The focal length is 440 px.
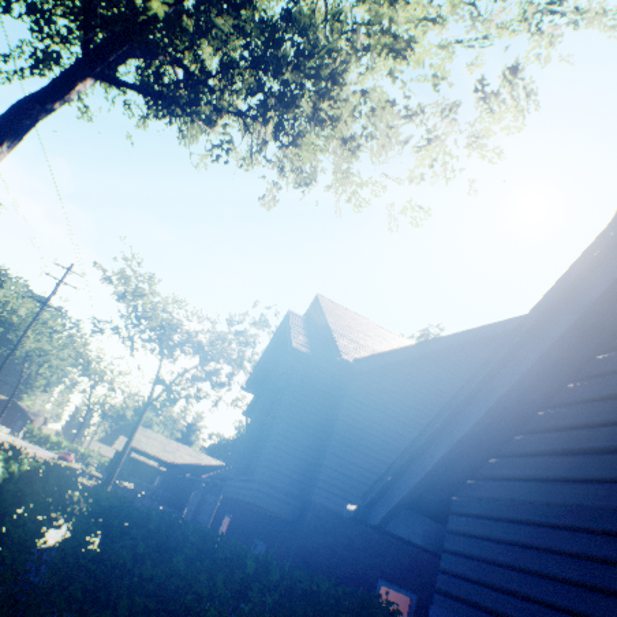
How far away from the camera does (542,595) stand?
3040 mm

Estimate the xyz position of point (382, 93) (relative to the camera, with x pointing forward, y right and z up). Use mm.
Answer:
(10237, 1647, 4872)

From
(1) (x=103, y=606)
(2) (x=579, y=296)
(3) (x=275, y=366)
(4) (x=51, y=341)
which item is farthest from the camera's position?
(4) (x=51, y=341)

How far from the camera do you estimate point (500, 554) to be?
349 centimetres

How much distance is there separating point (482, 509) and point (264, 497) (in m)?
7.30

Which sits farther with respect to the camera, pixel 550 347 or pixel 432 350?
pixel 432 350

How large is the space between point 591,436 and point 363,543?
822 centimetres

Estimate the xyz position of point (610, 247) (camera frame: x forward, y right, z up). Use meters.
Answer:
(3.22, 2.08, 0.41)

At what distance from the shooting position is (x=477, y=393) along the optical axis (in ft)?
12.4

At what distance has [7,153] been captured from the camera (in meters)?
6.85

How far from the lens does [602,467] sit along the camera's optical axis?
3.11 metres

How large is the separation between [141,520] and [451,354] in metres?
9.66

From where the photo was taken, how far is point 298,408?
1119 centimetres

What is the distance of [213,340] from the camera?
36065 millimetres

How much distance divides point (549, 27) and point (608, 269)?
1021 cm

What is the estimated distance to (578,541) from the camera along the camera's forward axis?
301 cm

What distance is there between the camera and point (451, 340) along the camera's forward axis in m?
12.5

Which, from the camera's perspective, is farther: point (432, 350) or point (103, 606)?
point (432, 350)

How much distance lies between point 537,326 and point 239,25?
7.10m

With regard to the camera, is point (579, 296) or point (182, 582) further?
point (182, 582)

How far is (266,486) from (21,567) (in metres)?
5.87

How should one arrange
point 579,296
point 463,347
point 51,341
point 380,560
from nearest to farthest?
point 579,296 < point 380,560 < point 463,347 < point 51,341

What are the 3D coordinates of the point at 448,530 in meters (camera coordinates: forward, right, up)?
(4.10, 1.27, -2.06)
